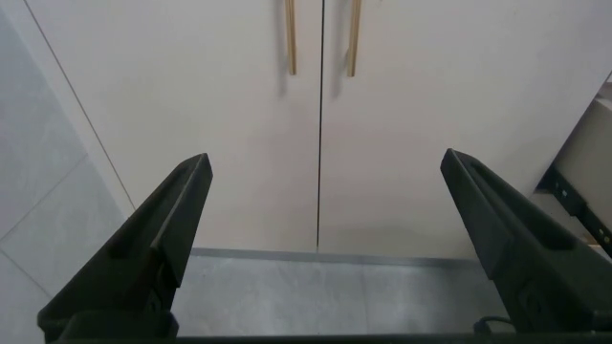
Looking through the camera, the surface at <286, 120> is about 0.537 m away.
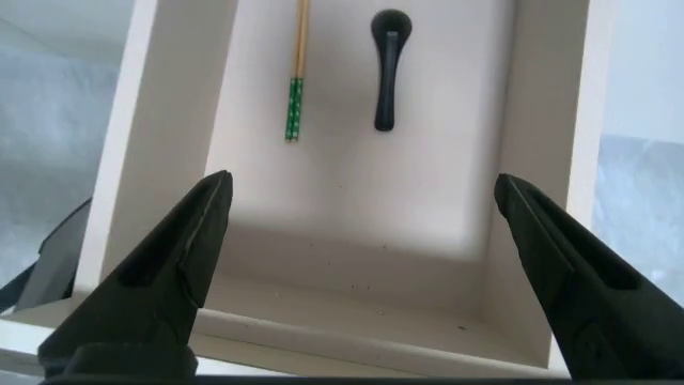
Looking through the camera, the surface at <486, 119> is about 0.404 m away.
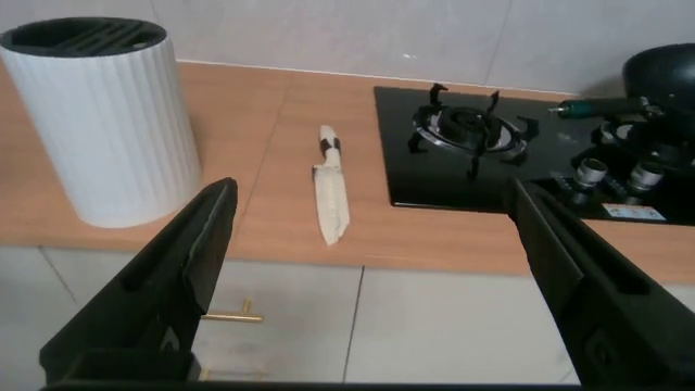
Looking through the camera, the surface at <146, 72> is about 0.349 m away.
